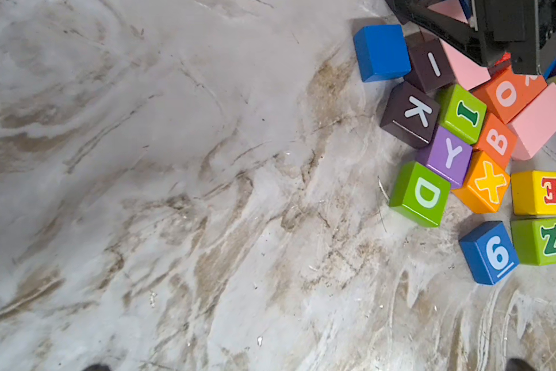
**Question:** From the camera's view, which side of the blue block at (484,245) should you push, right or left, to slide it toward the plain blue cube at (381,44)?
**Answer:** right

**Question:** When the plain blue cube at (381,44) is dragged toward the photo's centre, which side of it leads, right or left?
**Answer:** left

